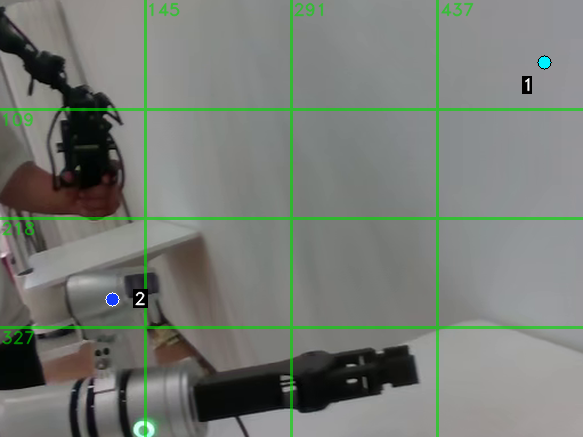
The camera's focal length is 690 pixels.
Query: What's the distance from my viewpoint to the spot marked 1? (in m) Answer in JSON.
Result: {"answer_m": 0.651}
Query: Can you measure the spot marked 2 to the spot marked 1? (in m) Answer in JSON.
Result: {"answer_m": 0.448}
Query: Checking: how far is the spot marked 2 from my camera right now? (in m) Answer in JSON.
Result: {"answer_m": 0.451}
